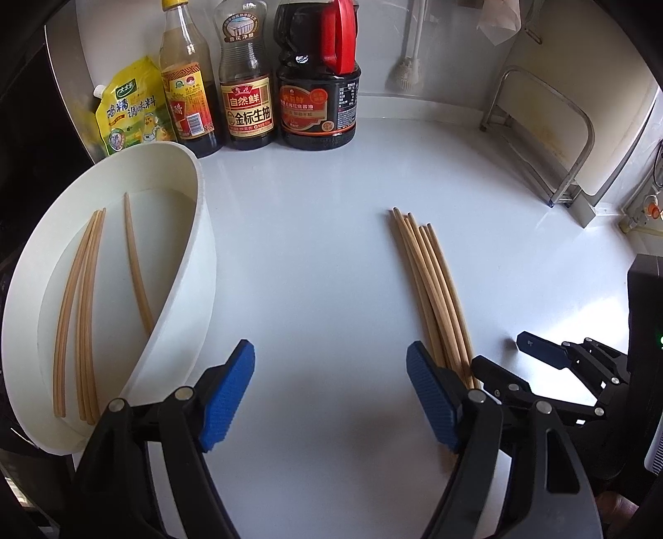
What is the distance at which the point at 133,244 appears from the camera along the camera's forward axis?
0.603 feet

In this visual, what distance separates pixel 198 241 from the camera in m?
0.12

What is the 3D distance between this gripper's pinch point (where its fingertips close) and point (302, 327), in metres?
0.06

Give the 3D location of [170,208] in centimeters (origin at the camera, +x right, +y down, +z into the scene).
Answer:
(-15.8, -6.8, 20.7)

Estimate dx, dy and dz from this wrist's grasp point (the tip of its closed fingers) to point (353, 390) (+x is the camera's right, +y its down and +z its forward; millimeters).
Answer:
(16, 42, 31)

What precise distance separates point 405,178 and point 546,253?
207 millimetres

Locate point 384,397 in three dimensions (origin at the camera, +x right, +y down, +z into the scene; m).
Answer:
(0.037, 0.083, 0.159)

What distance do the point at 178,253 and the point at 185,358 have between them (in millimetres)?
94

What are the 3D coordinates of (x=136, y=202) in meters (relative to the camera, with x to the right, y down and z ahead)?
(-0.218, -0.085, 0.213)

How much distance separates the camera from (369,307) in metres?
0.19

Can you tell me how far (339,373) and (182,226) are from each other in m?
0.18

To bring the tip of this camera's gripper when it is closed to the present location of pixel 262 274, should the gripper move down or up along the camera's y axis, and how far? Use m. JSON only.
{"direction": "up", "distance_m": 0.038}

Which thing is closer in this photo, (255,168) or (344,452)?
(344,452)

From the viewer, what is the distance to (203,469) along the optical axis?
0.04 metres

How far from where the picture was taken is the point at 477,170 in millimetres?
297

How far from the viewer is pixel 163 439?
50 millimetres

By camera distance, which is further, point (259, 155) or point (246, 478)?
point (259, 155)

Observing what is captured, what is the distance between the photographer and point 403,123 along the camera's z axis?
0.35m

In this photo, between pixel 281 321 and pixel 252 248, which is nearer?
pixel 281 321

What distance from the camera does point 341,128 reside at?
0.27m

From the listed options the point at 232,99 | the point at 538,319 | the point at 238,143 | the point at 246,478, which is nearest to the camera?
the point at 246,478

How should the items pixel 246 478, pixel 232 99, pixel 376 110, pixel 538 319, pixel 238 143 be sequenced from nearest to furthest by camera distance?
pixel 246 478, pixel 538 319, pixel 232 99, pixel 238 143, pixel 376 110

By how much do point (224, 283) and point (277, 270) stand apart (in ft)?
0.15

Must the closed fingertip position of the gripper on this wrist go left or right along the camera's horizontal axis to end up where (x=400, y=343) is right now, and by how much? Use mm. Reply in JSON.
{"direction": "right", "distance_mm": 52}

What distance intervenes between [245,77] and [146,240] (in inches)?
8.03

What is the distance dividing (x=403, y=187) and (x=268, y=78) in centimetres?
20.6

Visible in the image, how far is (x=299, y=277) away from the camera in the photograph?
20.3 centimetres
